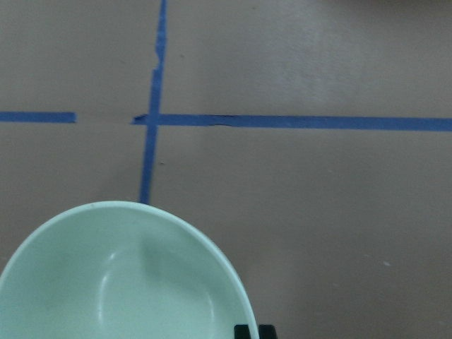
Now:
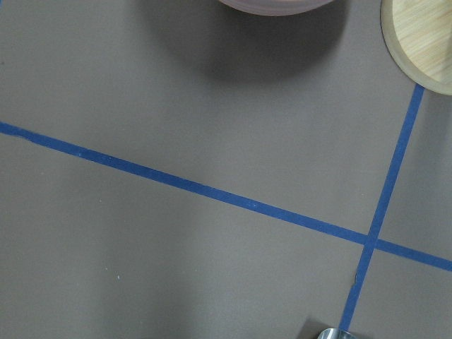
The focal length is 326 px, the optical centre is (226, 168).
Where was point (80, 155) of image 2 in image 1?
[293, 123]
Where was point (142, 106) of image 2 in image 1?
[348, 52]
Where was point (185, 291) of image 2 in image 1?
out of view
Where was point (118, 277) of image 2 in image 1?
[387, 260]
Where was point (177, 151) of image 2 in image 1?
[408, 87]
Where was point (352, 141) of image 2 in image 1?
out of view
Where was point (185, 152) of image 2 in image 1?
[418, 85]
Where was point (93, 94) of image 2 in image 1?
[289, 56]
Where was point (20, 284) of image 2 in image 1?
[263, 297]
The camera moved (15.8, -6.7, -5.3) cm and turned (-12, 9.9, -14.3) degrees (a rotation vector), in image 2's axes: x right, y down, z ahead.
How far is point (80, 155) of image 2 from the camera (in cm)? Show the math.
Match in image 1: (293, 123)
Lens distortion: small
Without the rotation = (293, 123) rotated by (12, -9.9, 14.3) degrees = (256, 65)
Parallax in x = 256 - 80 = 176 px
Pixels from centre = 256 - 226 = 30 px
Depth = (focal length * move right - pixels from centre * move ahead) / parallax = (326 * 15.8 - 30 * (-5.3)) / 176 = (5150.8 - (-159)) / 176 = 5309.8 / 176 = 30.2 cm
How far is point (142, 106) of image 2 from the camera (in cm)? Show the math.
Match in image 1: (348, 52)
Lens distortion: small
Without the rotation = (348, 52) rotated by (12, -9.9, 14.3) degrees = (329, 7)
Parallax in x = 329 - 142 = 187 px
Pixels from centre = 329 - 226 = 103 px
Depth = (focal length * move right - pixels from centre * move ahead) / parallax = (326 * 15.8 - 103 * (-5.3)) / 187 = (5150.8 - (-545.9)) / 187 = 5696.7 / 187 = 30.5 cm
